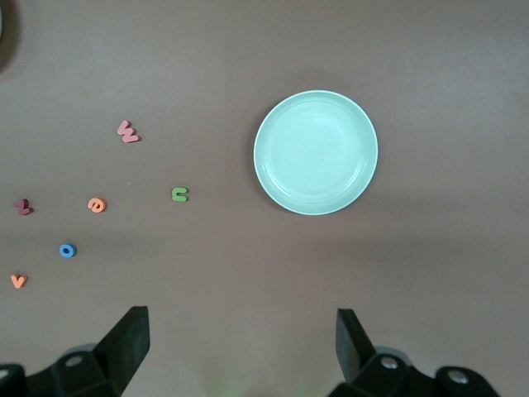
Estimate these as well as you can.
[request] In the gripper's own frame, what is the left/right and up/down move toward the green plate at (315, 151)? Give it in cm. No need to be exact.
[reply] Right by 9 cm / up by 10 cm.
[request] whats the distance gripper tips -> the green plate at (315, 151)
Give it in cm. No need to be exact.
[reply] About 40 cm.
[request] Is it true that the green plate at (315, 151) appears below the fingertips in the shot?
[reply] No.
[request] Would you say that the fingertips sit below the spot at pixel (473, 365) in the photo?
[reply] No.
